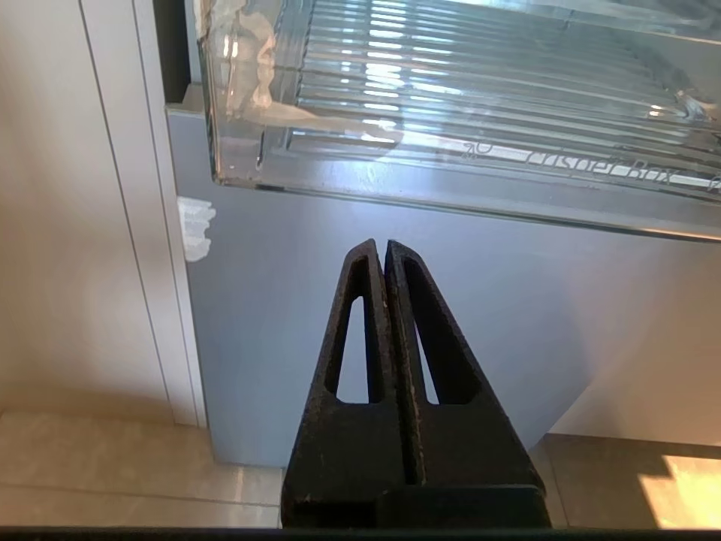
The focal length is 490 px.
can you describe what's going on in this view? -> a black two-fingered gripper points up from the bottom of the view with its fingers together. beyond it there's a clear plastic drawer with writing on its front, above a smooth grey-blue panel. there are pale panels on the left and a patch of sunlight on the floor at the lower right.
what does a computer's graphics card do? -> it handles the work of drawing images and video for the screen.
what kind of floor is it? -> it looks like a beige tiled floor.
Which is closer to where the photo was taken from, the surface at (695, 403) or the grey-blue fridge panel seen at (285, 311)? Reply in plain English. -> I'd say the grey-blue fridge panel seen at (285, 311).
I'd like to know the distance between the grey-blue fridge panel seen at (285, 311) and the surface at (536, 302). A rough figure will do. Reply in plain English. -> They're about 0.34 meters apart.
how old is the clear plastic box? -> i can't tell its age from a photo.
